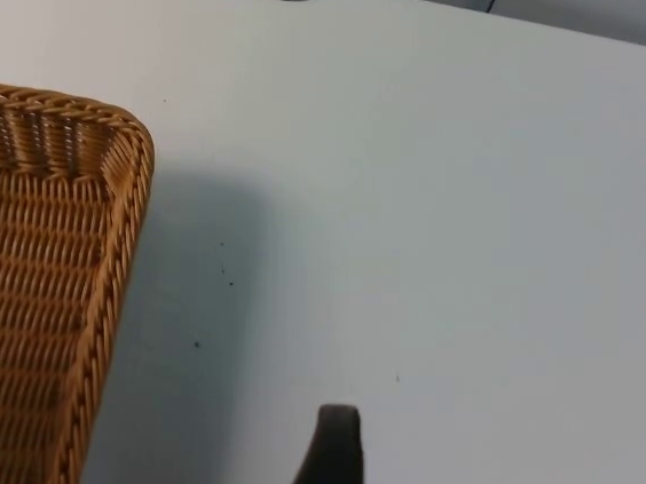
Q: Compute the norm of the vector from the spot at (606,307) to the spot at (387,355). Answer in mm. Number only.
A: 165
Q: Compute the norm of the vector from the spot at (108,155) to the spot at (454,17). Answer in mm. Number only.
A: 314
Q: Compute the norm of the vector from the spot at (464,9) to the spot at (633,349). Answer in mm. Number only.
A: 311
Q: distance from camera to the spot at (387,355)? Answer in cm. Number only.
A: 47.8
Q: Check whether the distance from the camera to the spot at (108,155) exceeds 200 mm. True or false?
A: true
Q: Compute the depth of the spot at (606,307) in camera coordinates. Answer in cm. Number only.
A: 51.0
